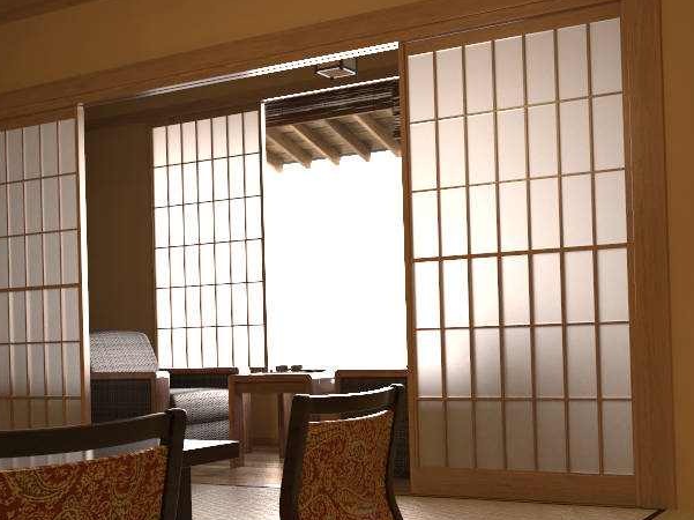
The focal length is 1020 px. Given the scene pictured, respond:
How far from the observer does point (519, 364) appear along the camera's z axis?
6943mm

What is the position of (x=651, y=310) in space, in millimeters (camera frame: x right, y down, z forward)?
(1146, 190, 3832)

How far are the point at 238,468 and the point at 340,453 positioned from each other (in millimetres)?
3187

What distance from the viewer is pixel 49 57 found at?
5.54 meters

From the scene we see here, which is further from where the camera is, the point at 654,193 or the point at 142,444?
the point at 654,193

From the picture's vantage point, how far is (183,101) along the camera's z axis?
7.23 metres

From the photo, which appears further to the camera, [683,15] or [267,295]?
[267,295]

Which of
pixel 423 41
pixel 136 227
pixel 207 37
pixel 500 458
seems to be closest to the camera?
pixel 423 41

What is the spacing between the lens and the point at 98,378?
573 centimetres

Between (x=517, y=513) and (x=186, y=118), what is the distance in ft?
14.2

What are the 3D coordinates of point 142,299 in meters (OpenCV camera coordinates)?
(-1.46, 0.29, 7.35)

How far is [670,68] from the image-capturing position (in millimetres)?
3863

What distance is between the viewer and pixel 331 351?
13.6 m

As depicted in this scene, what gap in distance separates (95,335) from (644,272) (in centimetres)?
350

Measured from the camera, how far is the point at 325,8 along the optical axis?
4.66 m

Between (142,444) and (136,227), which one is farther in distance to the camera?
(136,227)

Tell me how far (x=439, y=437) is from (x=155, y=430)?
16.3 feet

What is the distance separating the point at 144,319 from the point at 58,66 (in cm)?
233

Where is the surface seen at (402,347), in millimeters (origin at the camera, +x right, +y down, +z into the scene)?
(712, 1122, 13097)

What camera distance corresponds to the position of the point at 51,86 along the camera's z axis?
550cm

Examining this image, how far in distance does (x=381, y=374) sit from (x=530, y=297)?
0.98 meters

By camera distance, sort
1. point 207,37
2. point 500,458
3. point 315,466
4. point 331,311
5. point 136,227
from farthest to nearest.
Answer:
point 331,311, point 136,227, point 500,458, point 207,37, point 315,466

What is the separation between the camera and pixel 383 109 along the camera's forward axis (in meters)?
6.49
